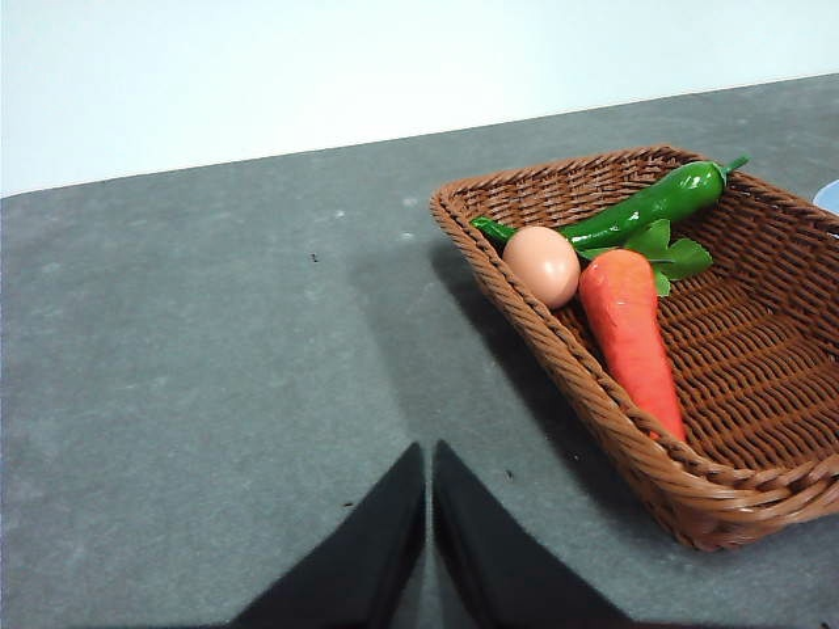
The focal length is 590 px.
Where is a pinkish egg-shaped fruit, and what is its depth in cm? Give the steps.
Location: (540, 264)
Endpoints: (515, 232), (575, 291)
Apparent size = √((575 - 515)² + (291 - 232)²) = 84 px
Actual size ≈ 5.3 cm
Distance from the camera = focal length × actual size / apparent size = 590 × 5.3 / 84 = 37.2 cm
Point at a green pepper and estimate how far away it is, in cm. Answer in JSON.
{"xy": [644, 209], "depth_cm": 39.4}
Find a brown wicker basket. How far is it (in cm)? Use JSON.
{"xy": [749, 380], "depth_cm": 30.2}
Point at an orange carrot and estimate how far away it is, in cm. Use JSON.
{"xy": [632, 328], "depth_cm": 29.2}
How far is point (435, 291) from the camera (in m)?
0.422
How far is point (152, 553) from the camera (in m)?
0.258
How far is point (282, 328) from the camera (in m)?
0.398
